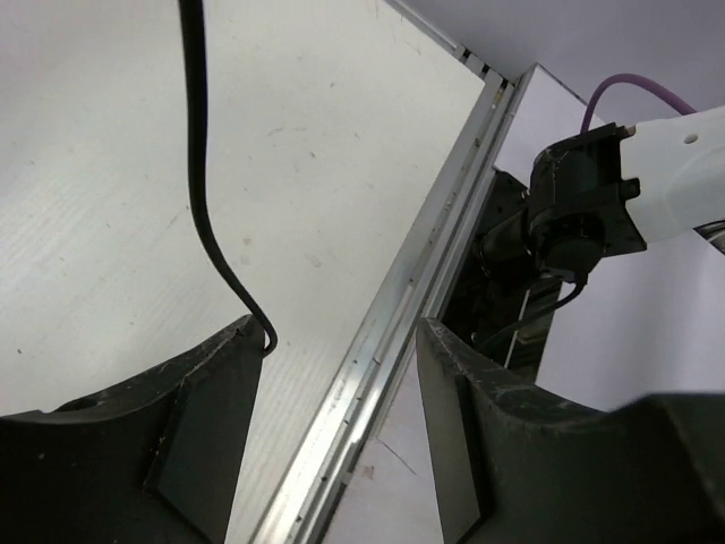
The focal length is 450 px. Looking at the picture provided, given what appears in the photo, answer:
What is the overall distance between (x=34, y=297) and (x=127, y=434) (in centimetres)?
25.5

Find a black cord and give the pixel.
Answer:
[199,171]

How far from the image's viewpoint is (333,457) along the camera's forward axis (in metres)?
0.304

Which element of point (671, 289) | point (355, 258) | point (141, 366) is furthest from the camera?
point (671, 289)

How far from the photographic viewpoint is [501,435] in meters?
0.062

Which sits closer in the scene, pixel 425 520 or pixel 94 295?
pixel 94 295

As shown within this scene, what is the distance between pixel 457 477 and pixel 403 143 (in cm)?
37.2

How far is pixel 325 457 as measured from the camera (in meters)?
0.301

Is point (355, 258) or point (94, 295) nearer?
point (94, 295)

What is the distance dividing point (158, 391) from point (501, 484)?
0.062m

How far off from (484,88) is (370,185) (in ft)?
0.771

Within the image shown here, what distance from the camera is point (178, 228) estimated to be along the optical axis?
31.1 centimetres

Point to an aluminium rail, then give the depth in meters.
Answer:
(395,307), 0.374 meters

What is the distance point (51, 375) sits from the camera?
0.254 m

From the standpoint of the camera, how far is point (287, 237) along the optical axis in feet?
1.121

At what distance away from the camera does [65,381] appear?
0.839ft

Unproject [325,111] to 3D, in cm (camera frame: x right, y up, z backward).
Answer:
(-2.5, 14.7, -39.6)

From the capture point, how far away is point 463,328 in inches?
14.73

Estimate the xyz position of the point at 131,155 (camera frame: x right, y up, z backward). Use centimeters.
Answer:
(-15.8, 8.6, -31.4)
